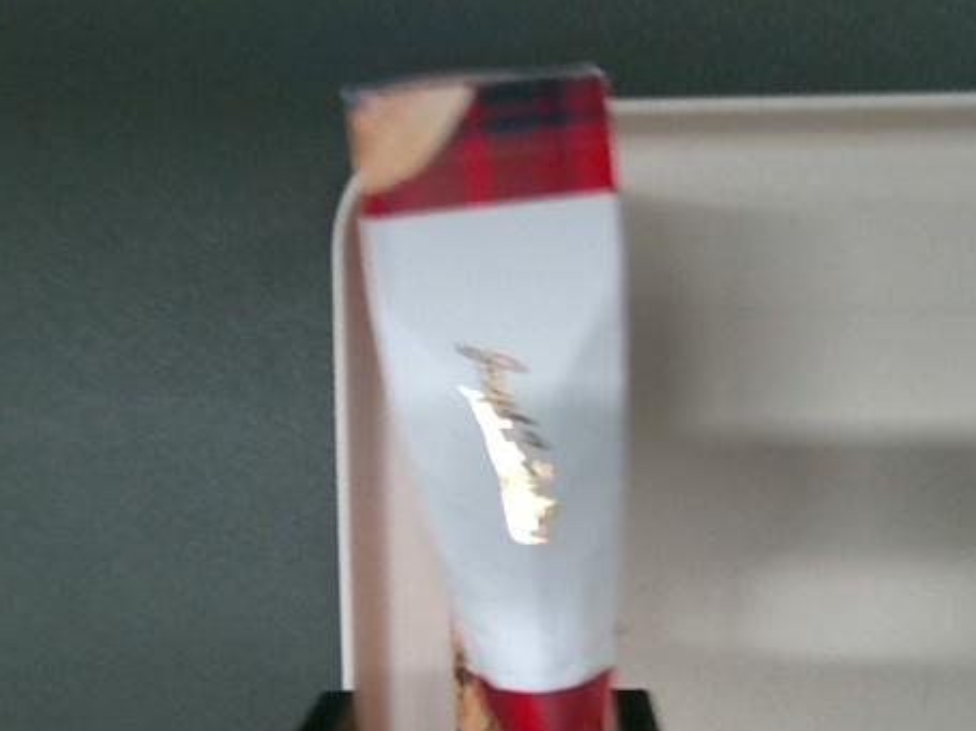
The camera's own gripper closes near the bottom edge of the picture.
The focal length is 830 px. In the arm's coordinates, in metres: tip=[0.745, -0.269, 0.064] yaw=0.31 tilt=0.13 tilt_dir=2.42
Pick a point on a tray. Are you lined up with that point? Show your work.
Tray: pixel (925, 468)
Where the gripper would land: (476, 719)
Gap right in the image ~ 0.105 m
Gap up in the image ~ 0.045 m
Image right, in the arm's axes = (cos(yaw), sin(yaw)) = (cos(0.31), sin(0.31)) = (0.952, 0.305)
Image up, in the arm's axes = (-sin(yaw), cos(yaw)) = (-0.305, 0.952)
Move = gap right * image right + gap up * image up = 0.105 * (0.952, 0.305) + 0.045 * (-0.305, 0.952) = (0.086, 0.075) m
Target = tip + move = (0.745, -0.269) + (0.086, 0.075) = (0.831, -0.194) m
Length of the move = sqrt(0.086**2 + 0.075**2) = 0.114 m
Lined up (within 0.02 m)? 0.114 >= 0.02, so no
